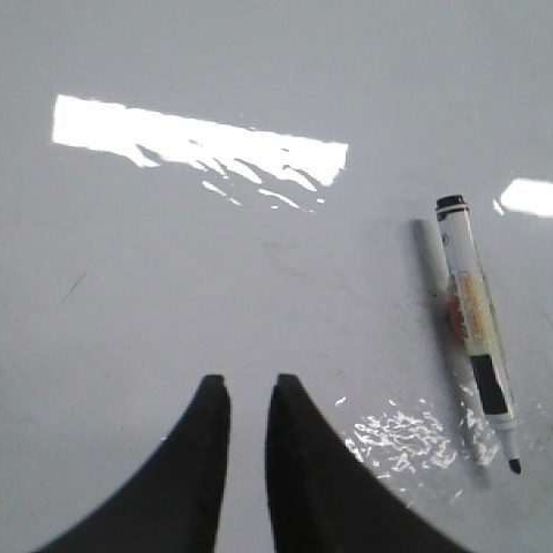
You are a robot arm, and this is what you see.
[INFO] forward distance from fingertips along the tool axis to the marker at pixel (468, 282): 15.9 cm
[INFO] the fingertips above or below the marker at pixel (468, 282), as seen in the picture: Below
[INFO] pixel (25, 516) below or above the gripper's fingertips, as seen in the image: Below
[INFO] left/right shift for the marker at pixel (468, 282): Right 10.8 cm
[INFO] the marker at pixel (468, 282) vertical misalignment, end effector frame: Down 4.0 cm
